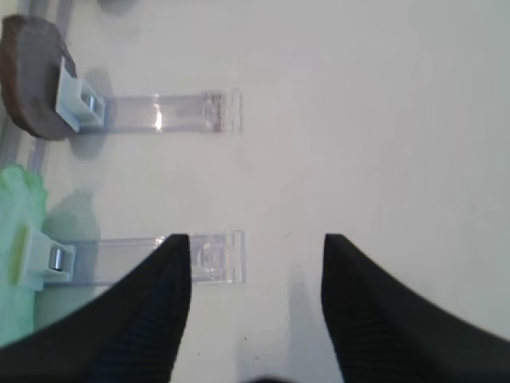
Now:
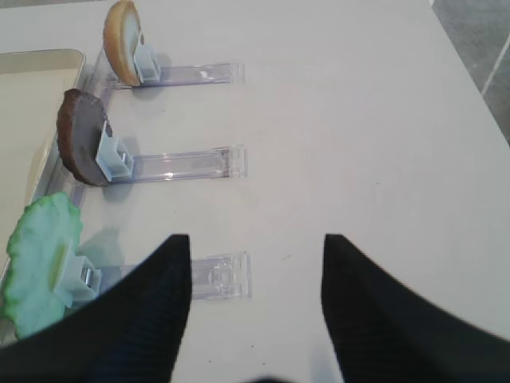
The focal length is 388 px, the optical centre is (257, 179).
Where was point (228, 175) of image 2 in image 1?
[220, 129]
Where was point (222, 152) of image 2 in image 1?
[213, 98]
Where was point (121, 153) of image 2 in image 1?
[88, 97]
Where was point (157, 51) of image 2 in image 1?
out of view
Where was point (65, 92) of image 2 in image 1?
[5, 21]
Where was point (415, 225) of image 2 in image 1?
[434, 204]
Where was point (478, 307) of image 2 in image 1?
[490, 303]
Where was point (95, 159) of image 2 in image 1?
[54, 110]
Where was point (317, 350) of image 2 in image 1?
[315, 345]
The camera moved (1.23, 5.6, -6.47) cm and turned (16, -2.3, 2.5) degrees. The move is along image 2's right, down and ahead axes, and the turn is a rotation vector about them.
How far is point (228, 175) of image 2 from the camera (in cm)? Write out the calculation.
Same point in image 1: (220, 129)
Lens distortion: small
Without the rotation = (220, 129) rotated by (-16, 2.3, -2.5) degrees = (236, 239)
Disparity in y = 239 - 175 = 64 px
Pixels from centre = 239 - 179 = 60 px
Depth = (focal length * move down - pixels from centre * move ahead) / disparity = (388 * 5.6 - 60 * (-6.47)) / 64 = (2172.8 - (-388.2)) / 64 = 2561 / 64 = 40.0 cm
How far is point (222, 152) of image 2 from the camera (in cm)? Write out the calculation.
Same point in image 1: (213, 98)
Lens distortion: small
Without the rotation = (213, 98) rotated by (-16, 2.3, -2.5) degrees = (228, 209)
Disparity in y = 209 - 152 = 57 px
Pixels from centre = 209 - 179 = 30 px
Depth = (focal length * move down - pixels from centre * move ahead) / disparity = (388 * 5.6 - 30 * (-6.47)) / 57 = (2172.8 - (-194.1)) / 57 = 2366.9 / 57 = 41.5 cm
